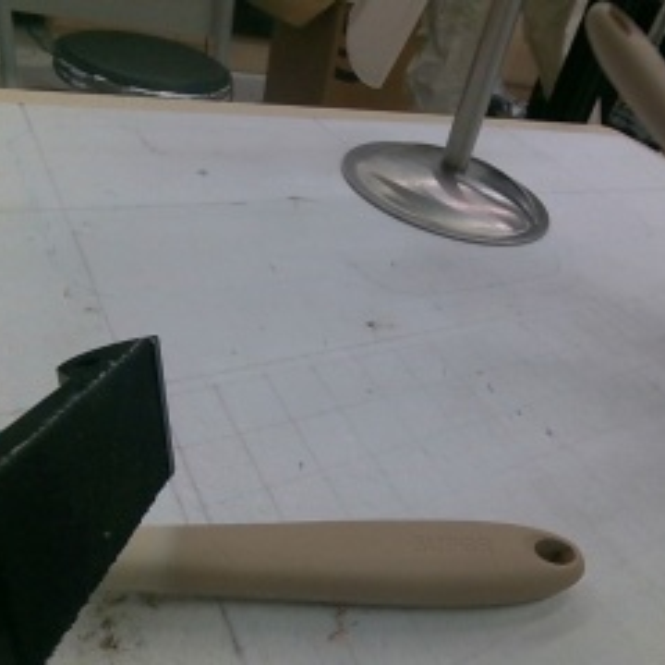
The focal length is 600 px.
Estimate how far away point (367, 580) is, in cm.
15.9
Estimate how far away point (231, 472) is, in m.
0.191
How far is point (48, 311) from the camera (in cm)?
22.6
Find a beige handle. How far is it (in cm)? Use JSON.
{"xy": [400, 563], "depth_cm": 16.3}
